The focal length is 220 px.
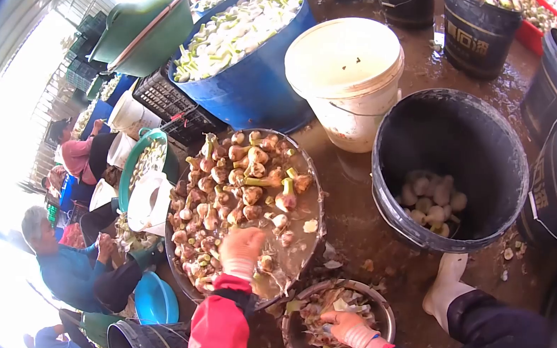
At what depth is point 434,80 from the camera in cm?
71.2

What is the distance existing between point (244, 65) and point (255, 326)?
0.882 metres

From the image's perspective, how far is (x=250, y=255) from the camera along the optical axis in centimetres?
44.2

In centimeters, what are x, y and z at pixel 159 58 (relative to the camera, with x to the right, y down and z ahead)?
(-53.2, -50.5, 77.0)

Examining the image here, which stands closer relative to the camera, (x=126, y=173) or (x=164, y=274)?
(x=164, y=274)

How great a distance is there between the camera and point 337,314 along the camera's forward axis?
1.332 feet

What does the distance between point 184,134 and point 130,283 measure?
918 mm

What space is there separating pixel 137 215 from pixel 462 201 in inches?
50.66

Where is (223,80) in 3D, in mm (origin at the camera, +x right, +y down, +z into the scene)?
(-168, -279, 604)

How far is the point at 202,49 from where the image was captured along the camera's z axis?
2.381ft

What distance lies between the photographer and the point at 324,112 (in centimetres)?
58.9

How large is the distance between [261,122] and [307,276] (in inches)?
24.85

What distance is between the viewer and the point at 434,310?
1.239 feet

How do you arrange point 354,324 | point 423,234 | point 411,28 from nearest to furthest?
point 423,234
point 354,324
point 411,28

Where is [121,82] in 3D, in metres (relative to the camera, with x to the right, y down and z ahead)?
(-2.263, -1.290, 2.344)

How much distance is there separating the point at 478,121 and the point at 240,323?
635 mm

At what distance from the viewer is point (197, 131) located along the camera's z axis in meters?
1.107

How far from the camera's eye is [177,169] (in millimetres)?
1294

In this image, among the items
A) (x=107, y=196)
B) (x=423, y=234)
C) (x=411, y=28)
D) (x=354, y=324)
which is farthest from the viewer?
(x=107, y=196)

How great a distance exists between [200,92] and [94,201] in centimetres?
137.5

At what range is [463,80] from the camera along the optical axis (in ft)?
2.103
